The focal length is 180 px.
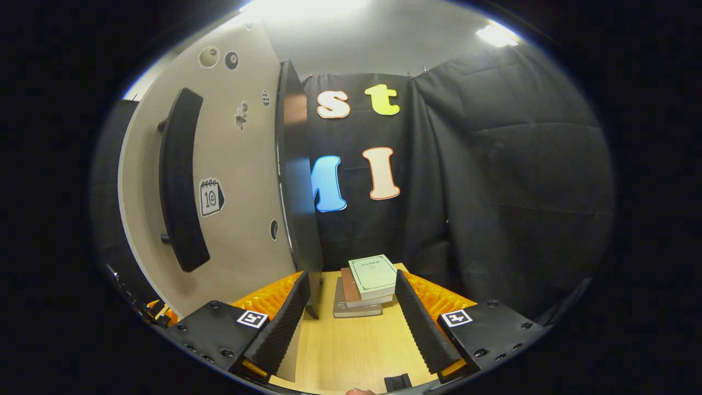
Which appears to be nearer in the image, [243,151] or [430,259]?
[243,151]

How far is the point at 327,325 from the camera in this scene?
41.4 centimetres

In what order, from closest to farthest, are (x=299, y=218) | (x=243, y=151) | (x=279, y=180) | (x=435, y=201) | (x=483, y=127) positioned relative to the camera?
(x=243, y=151)
(x=279, y=180)
(x=299, y=218)
(x=483, y=127)
(x=435, y=201)

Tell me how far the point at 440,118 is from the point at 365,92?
45.5cm

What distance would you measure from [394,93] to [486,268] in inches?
45.36

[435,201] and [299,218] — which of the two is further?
[435,201]

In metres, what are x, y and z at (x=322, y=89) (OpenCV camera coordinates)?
(-0.168, -0.724, 0.800)

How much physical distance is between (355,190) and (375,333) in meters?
0.681

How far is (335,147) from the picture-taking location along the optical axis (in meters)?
0.820

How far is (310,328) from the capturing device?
398mm

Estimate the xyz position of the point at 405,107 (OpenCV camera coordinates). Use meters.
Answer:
(0.314, -0.621, 0.852)

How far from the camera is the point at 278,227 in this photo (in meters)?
0.320

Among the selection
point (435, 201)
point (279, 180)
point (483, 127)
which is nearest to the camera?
point (279, 180)

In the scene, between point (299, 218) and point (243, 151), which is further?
point (299, 218)

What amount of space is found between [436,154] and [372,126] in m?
0.368

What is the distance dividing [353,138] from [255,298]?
86.5 cm

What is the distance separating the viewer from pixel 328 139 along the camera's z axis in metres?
0.815

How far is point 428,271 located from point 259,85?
3.559ft

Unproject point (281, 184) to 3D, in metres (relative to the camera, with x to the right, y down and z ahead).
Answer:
(-0.148, -0.041, 0.347)

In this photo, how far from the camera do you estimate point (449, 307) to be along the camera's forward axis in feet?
0.244

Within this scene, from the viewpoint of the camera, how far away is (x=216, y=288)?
101 mm

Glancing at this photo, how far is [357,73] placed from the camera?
827mm

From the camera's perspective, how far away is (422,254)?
0.861m
